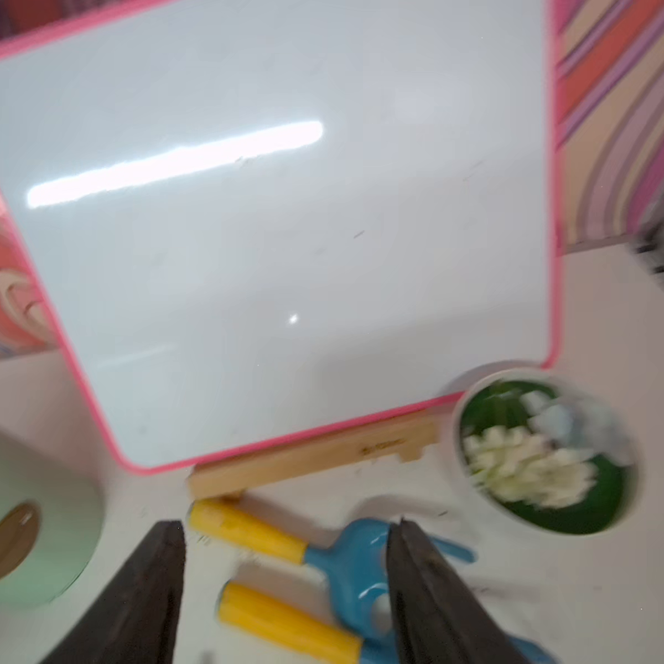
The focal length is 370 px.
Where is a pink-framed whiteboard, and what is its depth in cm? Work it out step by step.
Pixel: (256, 230)
Endpoints: (32, 265), (551, 138)
Apparent size = sqrt((551 - 32)^2 + (265 - 138)^2) = 534 px
Real size: about 34.3 cm
Distance = focal length * real size / apparent size = 370 * 34.3 / 534 = 23.8 cm
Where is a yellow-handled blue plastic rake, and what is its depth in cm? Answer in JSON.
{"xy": [347, 552], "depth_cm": 26.5}
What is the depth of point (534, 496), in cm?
21.5
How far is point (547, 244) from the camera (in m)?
0.253
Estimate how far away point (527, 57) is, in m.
0.220
